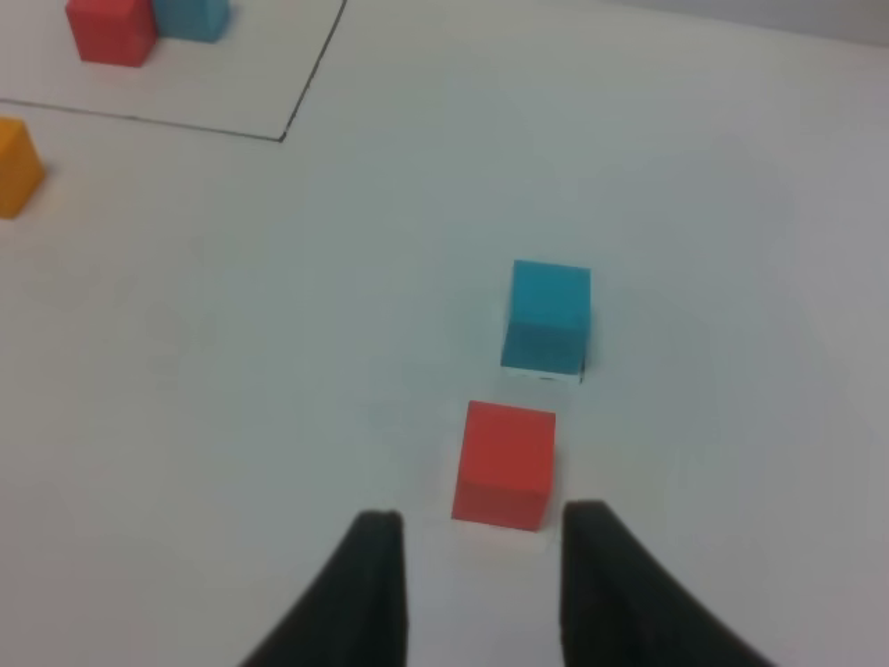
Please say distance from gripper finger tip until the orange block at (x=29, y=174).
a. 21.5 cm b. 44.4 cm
b
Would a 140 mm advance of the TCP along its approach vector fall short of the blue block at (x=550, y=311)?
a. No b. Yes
b
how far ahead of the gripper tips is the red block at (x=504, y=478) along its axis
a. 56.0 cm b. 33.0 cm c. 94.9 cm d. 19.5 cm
d
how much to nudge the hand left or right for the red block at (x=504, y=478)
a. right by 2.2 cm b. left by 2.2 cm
a
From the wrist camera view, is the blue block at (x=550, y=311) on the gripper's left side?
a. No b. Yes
a
